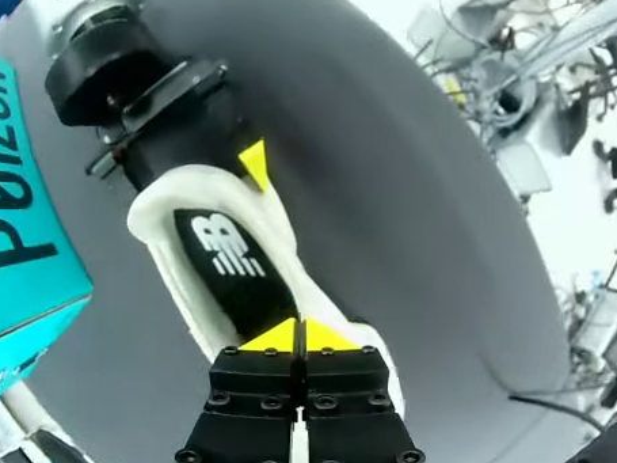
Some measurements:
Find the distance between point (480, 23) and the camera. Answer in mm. 640
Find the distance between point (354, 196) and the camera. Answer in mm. 241
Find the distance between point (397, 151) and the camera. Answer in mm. 241
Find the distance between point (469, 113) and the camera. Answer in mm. 860
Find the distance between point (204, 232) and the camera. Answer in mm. 196
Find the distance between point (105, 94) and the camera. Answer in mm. 120
